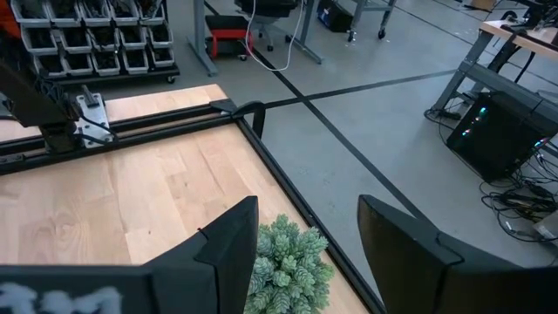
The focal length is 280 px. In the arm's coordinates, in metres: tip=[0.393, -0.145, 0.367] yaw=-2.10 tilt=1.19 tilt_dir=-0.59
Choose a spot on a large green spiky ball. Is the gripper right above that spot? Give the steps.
Large green spiky ball: at (288, 267)
Spot straight below the gripper: below the picture
Gap right in the picture ≈ 0.033 m
Gap up in the picture ≈ 0.096 m
Picture right, in the arm's axes = (cos(yaw), sin(yaw)) = (cos(-2.10), sin(-2.10)) = (-0.505, -0.863)
Picture up, in the arm's axes = (-sin(yaw), cos(yaw)) = (0.863, -0.505)
Move = gap right · picture right + gap up · picture up = 0.033 · (-0.505, -0.863) + 0.096 · (0.863, -0.505) = (0.066, -0.077) m
New position = tip + move = (0.393, -0.145) + (0.066, -0.077) = (0.459, -0.222) m
Length of the move = √(0.066² + (-0.077)²) = 0.101 m
Lined up (within 0.02 m)? 0.101 ≥ 0.02, so no
